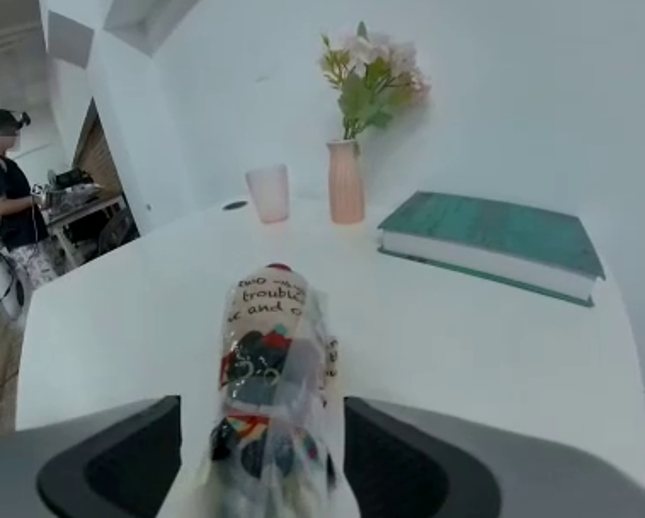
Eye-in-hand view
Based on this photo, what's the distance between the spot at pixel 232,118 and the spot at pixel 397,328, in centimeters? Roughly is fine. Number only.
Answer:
68
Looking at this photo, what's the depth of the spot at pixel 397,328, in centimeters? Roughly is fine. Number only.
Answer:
22
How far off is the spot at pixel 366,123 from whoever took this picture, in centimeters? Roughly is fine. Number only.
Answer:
36
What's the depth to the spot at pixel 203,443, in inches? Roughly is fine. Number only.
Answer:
5
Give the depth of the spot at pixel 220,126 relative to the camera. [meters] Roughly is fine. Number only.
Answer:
0.67
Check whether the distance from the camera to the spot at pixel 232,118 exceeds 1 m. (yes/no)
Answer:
No
